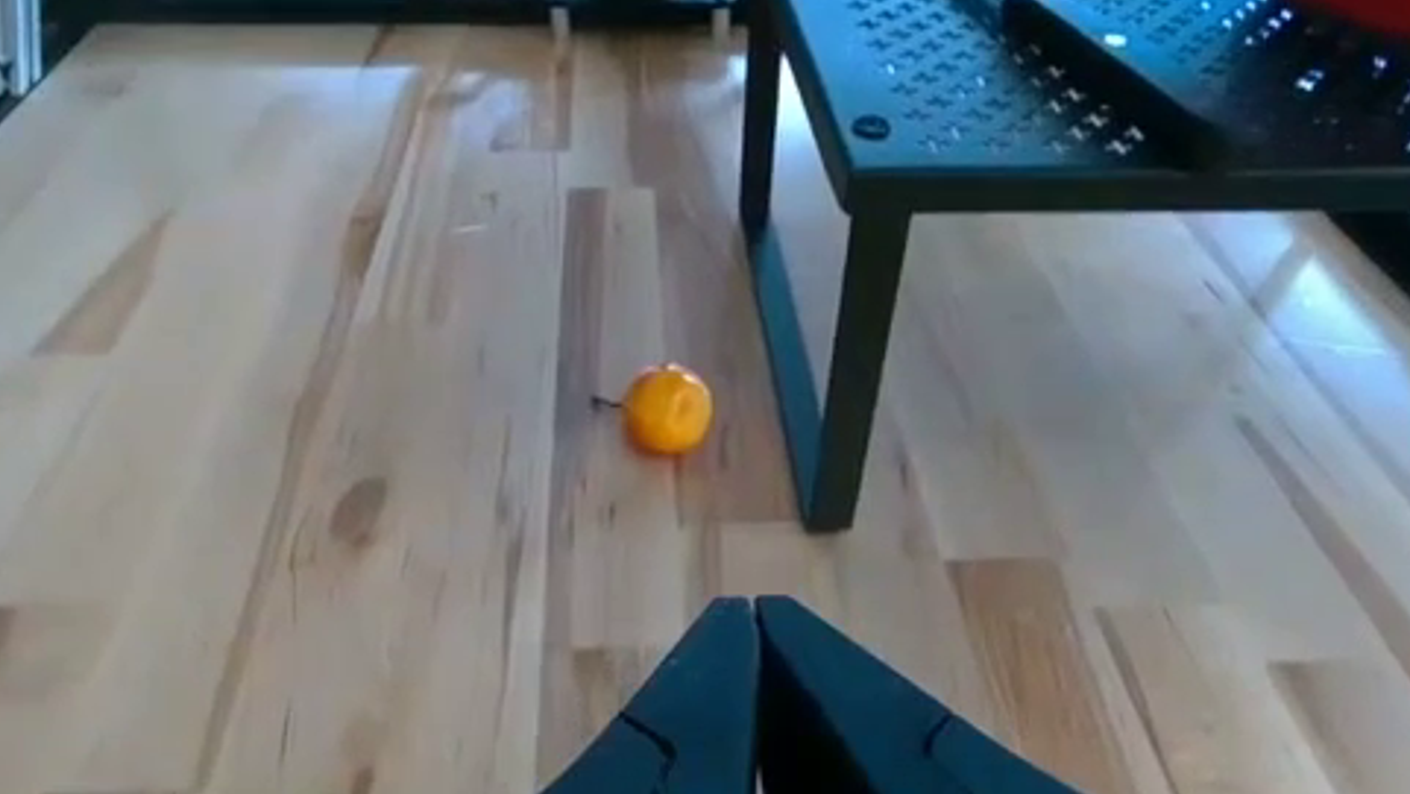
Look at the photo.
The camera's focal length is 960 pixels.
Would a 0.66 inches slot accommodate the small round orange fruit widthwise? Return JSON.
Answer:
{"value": false}
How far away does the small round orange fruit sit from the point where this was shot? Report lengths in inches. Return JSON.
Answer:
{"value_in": 13.2}
